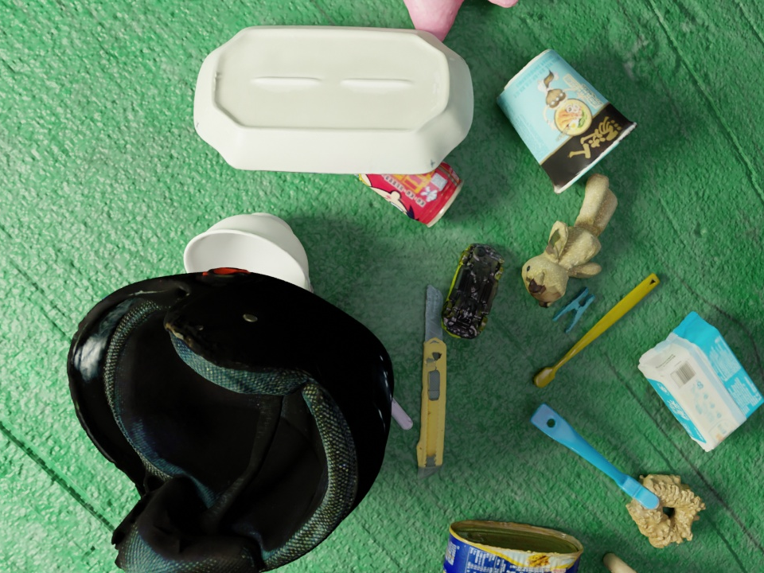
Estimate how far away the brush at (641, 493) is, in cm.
81.2
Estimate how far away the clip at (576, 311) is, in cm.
81.5
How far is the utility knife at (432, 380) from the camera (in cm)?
77.7
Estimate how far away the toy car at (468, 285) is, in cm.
77.4
